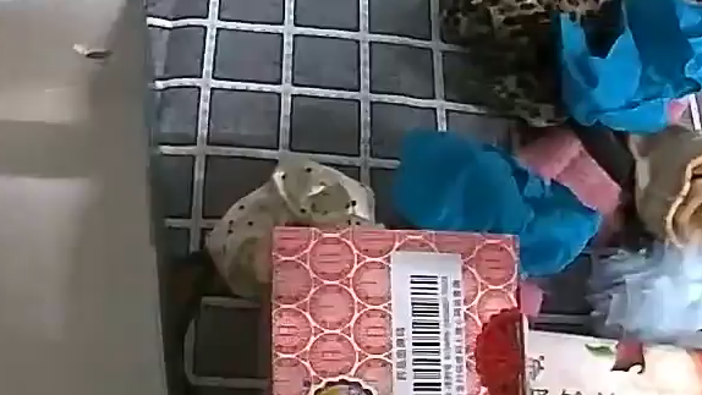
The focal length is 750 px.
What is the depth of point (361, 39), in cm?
36.7
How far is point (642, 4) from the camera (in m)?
0.354
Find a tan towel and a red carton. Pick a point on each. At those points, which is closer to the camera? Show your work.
Tan towel: at (689, 176), depth ~ 33.3 cm
Red carton: at (396, 330), depth ~ 21.5 cm
Comparison: 21.5 < 33.3
Closer: red carton
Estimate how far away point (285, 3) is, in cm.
36.5
